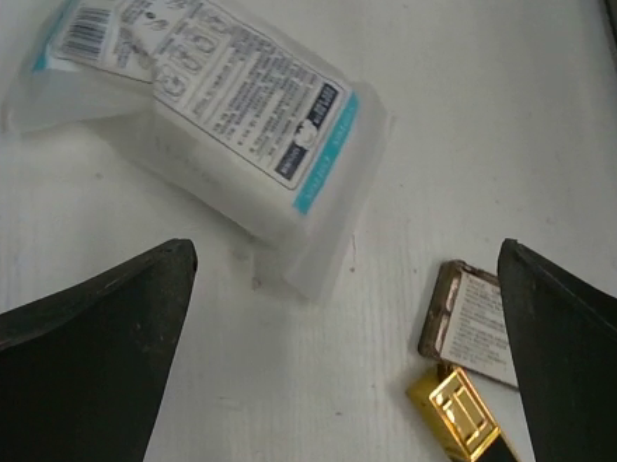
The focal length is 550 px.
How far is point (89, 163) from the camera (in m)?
0.23
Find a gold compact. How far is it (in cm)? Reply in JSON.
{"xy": [460, 412], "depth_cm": 25.4}
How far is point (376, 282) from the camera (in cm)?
27.2
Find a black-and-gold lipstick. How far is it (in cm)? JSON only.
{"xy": [471, 440], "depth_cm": 25.3}
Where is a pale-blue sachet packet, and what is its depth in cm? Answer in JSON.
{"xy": [198, 104], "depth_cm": 20.3}
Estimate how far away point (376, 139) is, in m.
0.29
